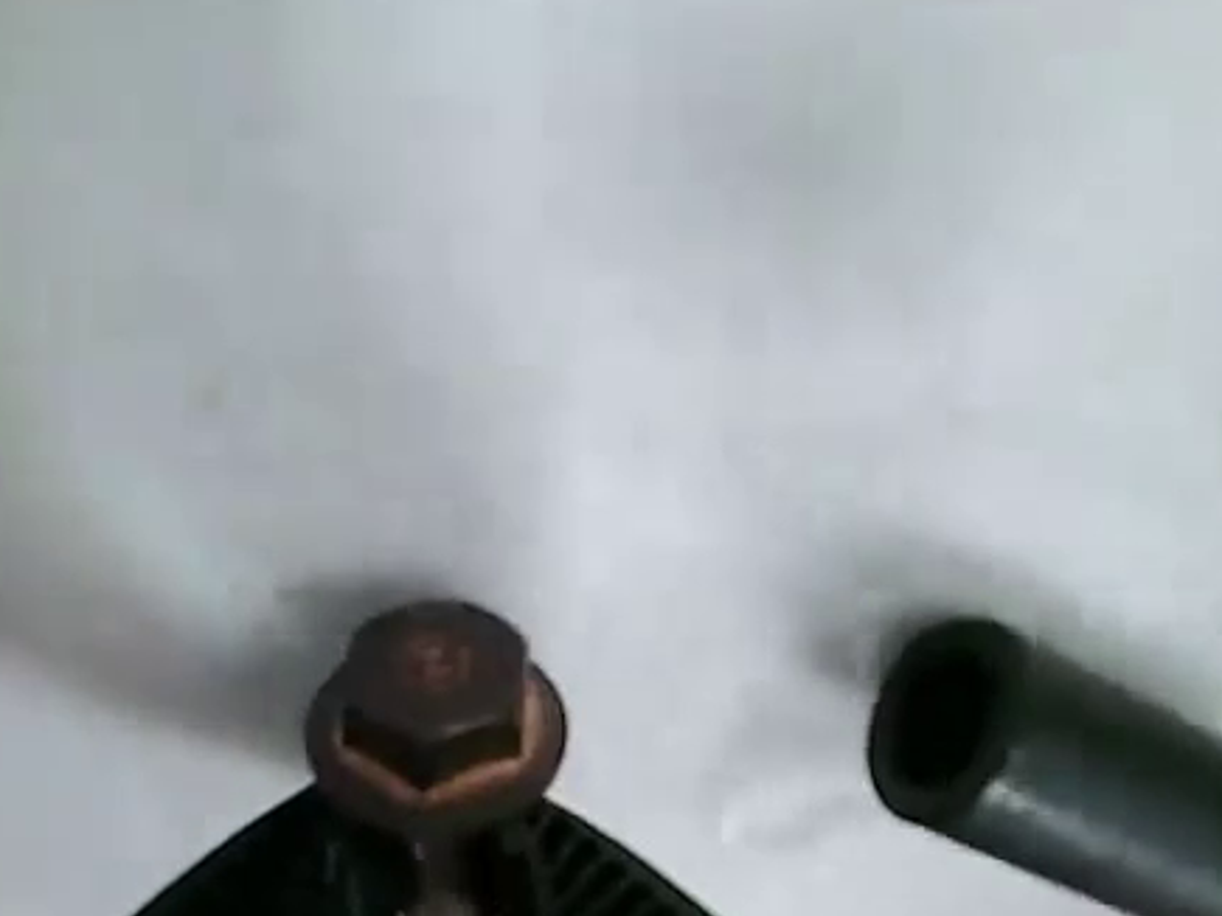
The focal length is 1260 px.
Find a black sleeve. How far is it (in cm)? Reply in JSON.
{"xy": [1088, 785], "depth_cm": 12.5}
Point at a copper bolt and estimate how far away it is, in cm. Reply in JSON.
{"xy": [436, 734], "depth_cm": 11.0}
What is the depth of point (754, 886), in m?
0.158
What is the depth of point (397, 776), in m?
0.115
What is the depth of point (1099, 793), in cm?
12.6
